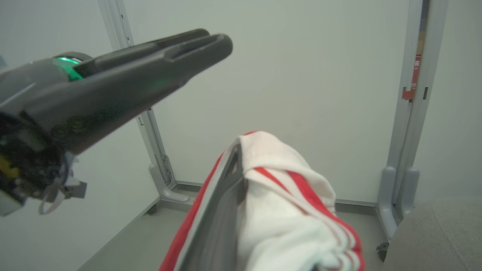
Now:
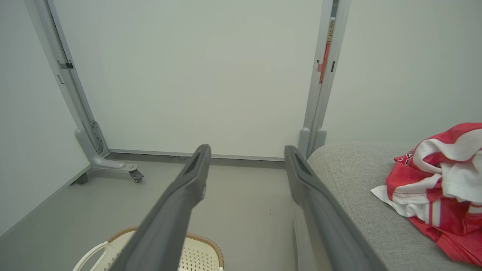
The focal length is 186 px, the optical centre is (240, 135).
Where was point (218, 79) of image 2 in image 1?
[281, 115]
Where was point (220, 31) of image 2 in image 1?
[284, 67]
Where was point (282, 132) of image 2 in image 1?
[359, 171]
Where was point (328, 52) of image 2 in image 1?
[418, 77]
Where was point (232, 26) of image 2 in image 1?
[297, 60]
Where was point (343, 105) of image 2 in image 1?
[444, 140]
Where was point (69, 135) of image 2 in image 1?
[144, 170]
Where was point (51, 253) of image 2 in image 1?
out of view
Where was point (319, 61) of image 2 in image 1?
[406, 88]
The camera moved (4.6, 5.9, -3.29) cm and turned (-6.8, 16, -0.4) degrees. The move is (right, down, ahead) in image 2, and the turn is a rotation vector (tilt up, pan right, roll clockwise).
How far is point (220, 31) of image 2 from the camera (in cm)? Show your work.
Match in image 1: (284, 67)
Lens distortion: small
Without the rotation = (284, 67) rotated by (6.8, -16, 0.4) degrees = (233, 43)
Shift in x = 233 - 220 = 13 px
Pixels from centre = 233 - 240 = -7 px
Depth = (focal length × move right - pixels from centre × move ahead) / shift = (186 × 4.6 - (-7) × (-3.29)) / 13 = (855.6 - 23.03) / 13 = 832.57 / 13 = 64.0 cm
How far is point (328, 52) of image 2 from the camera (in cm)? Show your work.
Match in image 1: (418, 77)
Lens distortion: too large to triangulate
Depth ≈ 64.2 cm
